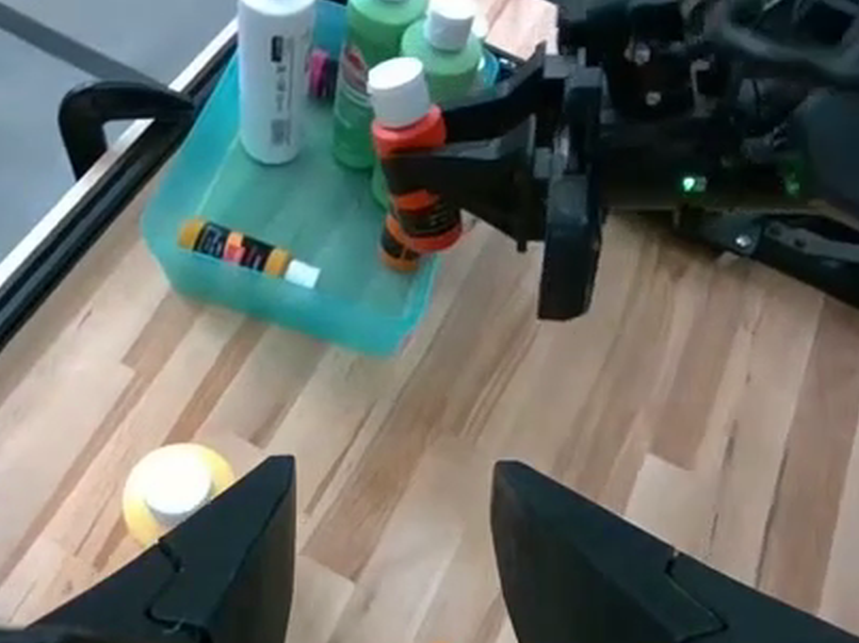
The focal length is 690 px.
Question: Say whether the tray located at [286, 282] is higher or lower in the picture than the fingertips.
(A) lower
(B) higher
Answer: B

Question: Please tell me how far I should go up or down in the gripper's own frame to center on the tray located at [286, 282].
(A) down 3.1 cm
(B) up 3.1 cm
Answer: A

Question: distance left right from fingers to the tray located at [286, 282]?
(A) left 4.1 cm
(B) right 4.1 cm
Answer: A

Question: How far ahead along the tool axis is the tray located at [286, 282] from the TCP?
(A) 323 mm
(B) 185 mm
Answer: A

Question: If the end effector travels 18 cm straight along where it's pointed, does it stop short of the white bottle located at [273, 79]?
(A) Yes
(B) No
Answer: A

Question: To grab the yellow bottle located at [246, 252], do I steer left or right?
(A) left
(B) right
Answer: A

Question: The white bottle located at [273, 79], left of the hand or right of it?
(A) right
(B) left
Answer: B

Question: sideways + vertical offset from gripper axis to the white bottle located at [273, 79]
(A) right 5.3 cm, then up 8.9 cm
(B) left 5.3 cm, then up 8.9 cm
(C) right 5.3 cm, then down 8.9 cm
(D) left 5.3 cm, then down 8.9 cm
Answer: B

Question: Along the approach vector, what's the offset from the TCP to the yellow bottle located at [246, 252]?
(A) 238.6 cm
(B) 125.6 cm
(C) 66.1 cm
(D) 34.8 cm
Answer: D

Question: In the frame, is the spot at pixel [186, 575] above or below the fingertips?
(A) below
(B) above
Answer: A

